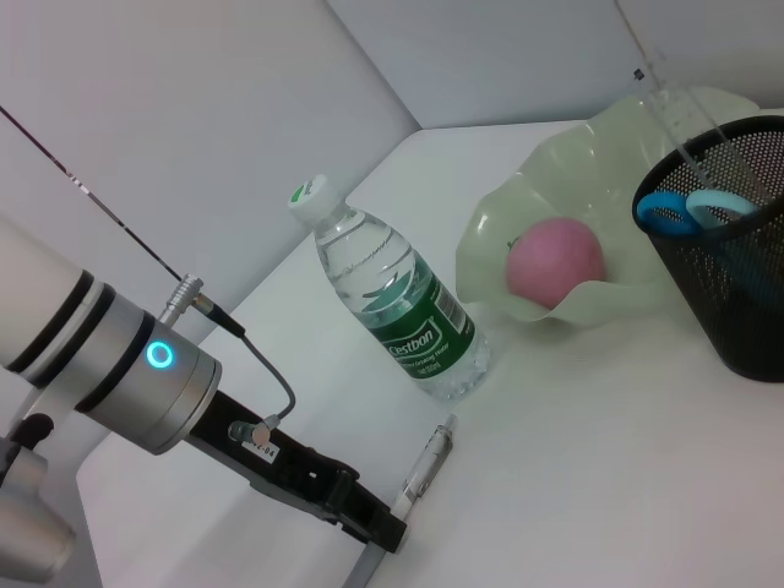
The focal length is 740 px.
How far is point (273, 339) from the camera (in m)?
0.78
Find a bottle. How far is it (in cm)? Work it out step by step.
Pixel: (395, 301)
Endpoints: (302, 186), (475, 388)
Span in pixels = √((475 - 302)² + (388 - 186)²) = 266 px
Real span ≈ 18.0 cm
Depth = focal length · real span / span in pixels = 740 · 18.0 / 266 = 50.1 cm
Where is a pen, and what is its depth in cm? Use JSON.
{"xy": [428, 461], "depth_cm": 47.5}
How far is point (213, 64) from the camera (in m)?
0.87
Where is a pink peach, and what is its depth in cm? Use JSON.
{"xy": [559, 262], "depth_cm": 47.5}
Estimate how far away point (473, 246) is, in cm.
55.6
